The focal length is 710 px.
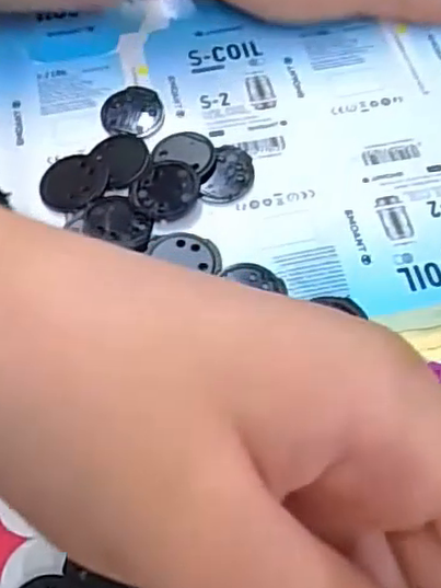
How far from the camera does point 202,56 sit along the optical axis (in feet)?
1.145

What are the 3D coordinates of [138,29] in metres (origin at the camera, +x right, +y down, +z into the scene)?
(-0.042, -0.137, 0.354)

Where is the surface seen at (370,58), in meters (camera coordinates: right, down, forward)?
(0.076, -0.119, 0.347)

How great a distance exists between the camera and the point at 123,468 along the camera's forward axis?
0.096m

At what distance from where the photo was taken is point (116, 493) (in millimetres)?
96

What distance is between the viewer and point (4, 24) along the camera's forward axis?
1.169 feet

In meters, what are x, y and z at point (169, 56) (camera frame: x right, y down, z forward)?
(-0.026, -0.121, 0.349)

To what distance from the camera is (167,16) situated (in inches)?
13.74

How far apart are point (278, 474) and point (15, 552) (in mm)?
173

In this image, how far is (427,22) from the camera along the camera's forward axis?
1.153ft

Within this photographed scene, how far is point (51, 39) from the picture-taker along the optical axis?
358 mm

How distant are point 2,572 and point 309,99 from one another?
239 millimetres

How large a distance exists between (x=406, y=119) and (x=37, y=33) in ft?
0.636

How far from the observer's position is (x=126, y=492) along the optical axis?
0.314 feet

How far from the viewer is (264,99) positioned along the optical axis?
339mm

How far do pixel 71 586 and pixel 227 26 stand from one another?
0.863 ft

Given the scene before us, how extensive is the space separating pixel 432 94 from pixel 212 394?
28.3 centimetres

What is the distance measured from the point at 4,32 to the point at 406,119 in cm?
20.9
